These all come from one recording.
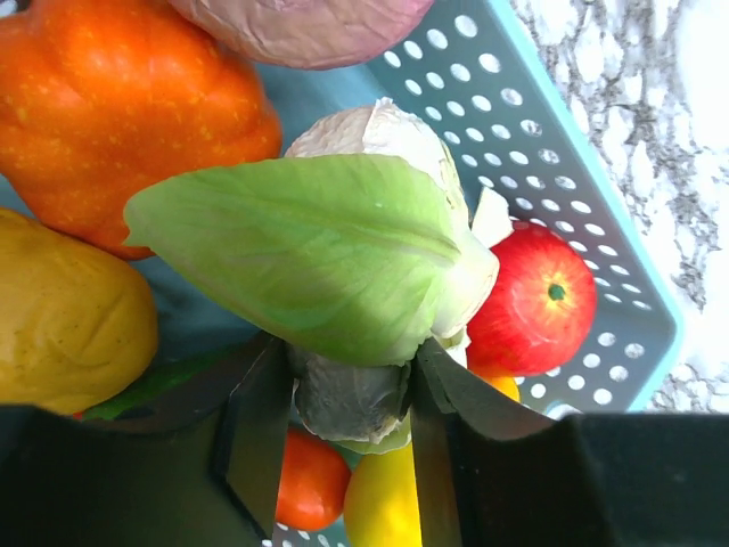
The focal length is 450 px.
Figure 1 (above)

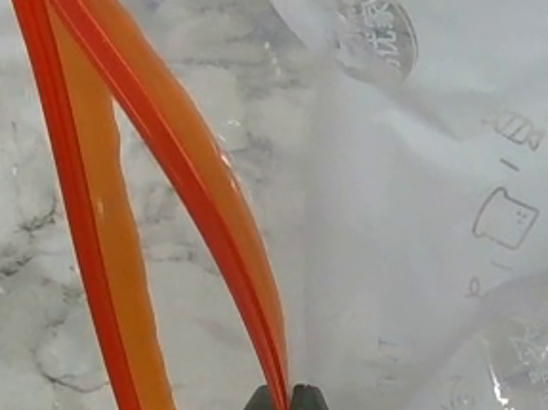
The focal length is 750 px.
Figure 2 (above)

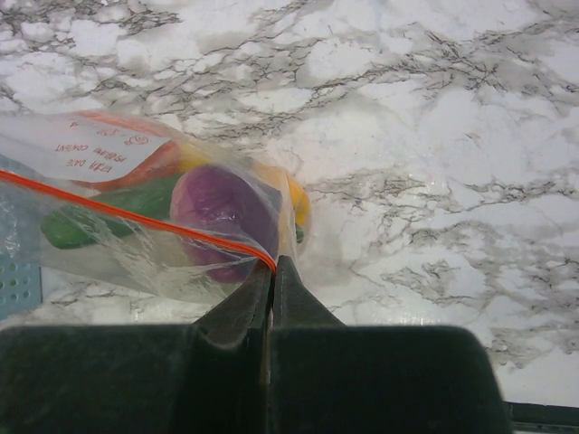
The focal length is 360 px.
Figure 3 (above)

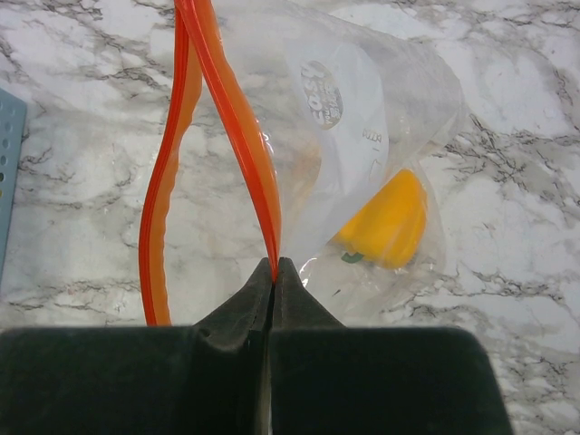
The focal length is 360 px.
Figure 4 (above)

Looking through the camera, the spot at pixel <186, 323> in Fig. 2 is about 11 in away.
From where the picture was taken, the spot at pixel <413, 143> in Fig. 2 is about 10 in away.
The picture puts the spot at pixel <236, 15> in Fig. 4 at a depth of 14 in.
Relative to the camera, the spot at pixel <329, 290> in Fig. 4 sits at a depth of 14 in.
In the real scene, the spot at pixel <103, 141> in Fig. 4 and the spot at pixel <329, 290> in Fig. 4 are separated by 10 in, point to point.
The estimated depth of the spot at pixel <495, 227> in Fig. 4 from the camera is 14 in.
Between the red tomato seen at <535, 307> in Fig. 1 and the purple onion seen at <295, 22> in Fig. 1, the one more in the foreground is the purple onion.
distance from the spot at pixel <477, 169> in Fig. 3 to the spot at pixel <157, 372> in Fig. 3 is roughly 15 in
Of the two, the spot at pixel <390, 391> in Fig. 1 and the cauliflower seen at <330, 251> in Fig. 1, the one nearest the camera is the cauliflower seen at <330, 251> in Fig. 1.
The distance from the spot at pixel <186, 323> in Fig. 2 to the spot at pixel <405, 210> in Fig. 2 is 4 in.
